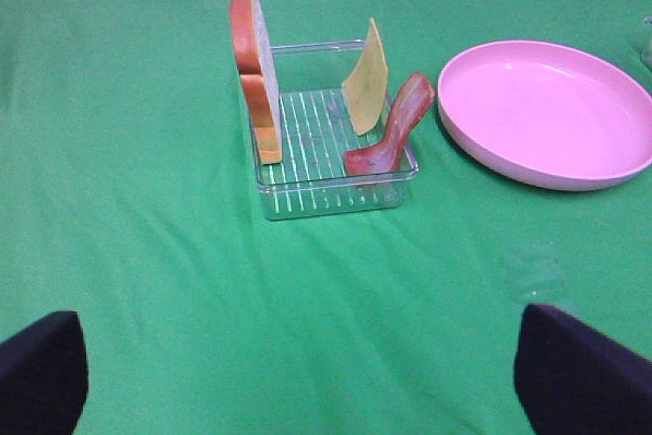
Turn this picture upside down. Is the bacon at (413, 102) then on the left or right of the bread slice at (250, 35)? left
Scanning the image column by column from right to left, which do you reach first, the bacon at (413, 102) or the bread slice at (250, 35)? the bacon
